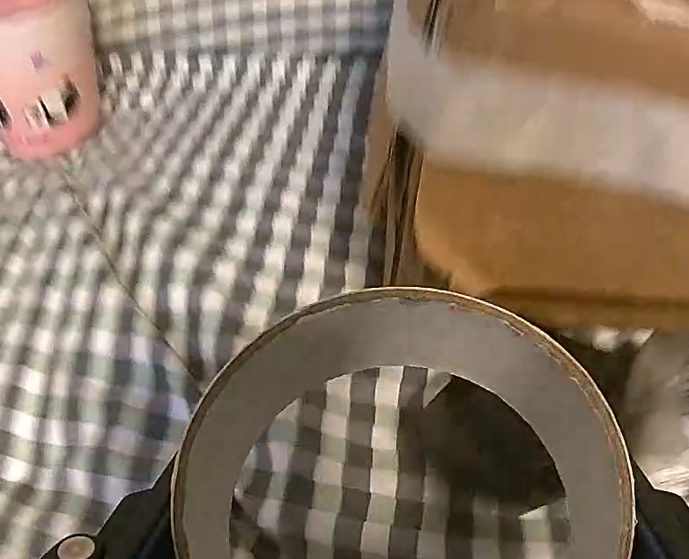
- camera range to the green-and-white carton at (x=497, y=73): Green-and-white carton not found
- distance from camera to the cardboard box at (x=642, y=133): 5.3 inches
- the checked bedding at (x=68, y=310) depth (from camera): 8.9 inches
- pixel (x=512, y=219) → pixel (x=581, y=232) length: 1.0 inches
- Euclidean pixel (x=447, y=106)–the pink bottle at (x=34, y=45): 10.5 inches
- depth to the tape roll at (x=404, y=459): 7.5 inches
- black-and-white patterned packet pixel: Not in view
